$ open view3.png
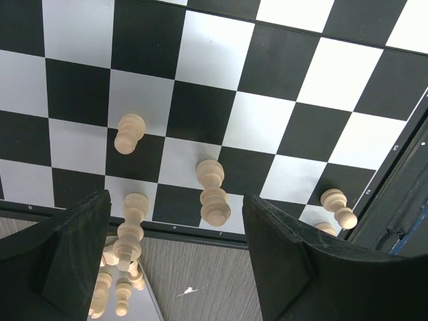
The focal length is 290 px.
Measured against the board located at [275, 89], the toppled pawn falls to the left in the image.
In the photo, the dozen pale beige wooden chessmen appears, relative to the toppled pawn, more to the right.
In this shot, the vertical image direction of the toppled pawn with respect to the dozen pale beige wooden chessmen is up.
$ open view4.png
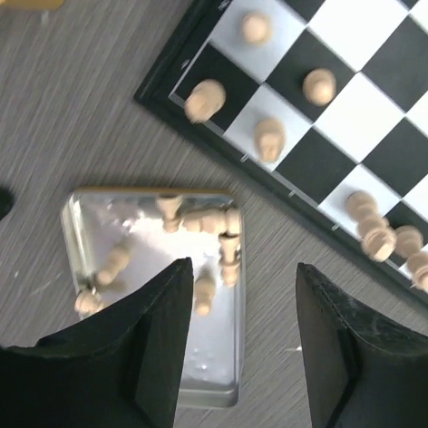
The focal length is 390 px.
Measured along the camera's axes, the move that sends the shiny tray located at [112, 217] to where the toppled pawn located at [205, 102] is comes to 7.4 centimeters to the right, 5.4 centimeters up and 8.4 centimeters back.
